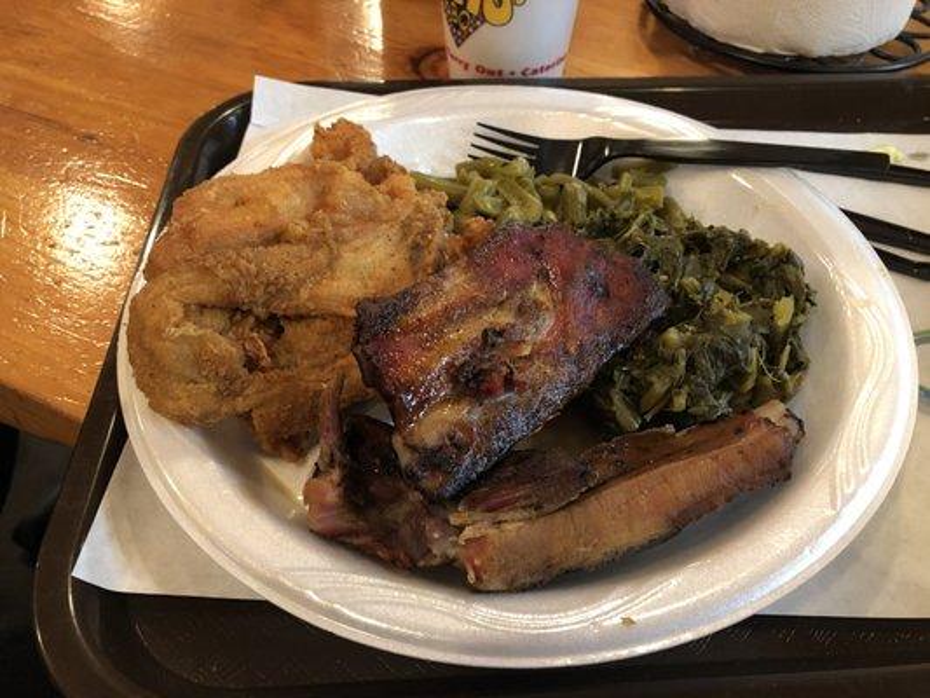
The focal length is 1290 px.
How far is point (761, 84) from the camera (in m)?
0.631
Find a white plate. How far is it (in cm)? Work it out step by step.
Pixel: (635, 583)
Edge pixels: (196, 534), (908, 346)
Apparent span = √((908 − 196)² + (534 − 346)²) = 736 px
True span ≈ 24.7 cm
Distance = focal length × true span ÷ apparent span = 1290 × 24.7 ÷ 736 = 43.3 cm
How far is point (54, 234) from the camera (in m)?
0.567
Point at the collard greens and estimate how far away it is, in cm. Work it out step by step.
Pixel: (698, 278)
Edge pixels: (482, 159), (796, 390)
Apparent span = √((796 − 482)² + (390 − 159)²) = 390 px
True span ≈ 15.0 cm
Distance = focal length × true span ÷ apparent span = 1290 × 15.0 ÷ 390 = 49.6 cm
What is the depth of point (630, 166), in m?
0.568
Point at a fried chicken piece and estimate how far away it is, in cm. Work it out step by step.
Pixel: (278, 287)
Edge pixels: (156, 409), (400, 168)
Apparent span = √((400 − 156)² + (409 − 168)²) = 343 px
True span ≈ 12.4 cm
Distance = focal length × true span ÷ apparent span = 1290 × 12.4 ÷ 343 = 46.6 cm
